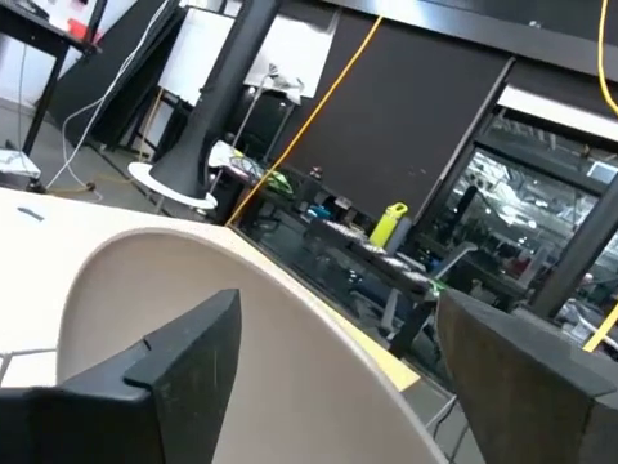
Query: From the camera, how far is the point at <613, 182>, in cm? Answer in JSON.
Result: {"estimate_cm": 71.5}
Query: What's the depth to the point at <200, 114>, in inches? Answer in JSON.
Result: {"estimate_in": 67.9}
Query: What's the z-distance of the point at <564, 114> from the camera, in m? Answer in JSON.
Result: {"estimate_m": 2.832}
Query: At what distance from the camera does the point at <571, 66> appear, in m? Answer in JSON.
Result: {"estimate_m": 2.765}
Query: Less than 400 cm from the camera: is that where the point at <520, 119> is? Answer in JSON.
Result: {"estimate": true}
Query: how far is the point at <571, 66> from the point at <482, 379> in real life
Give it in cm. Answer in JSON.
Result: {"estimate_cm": 334.7}
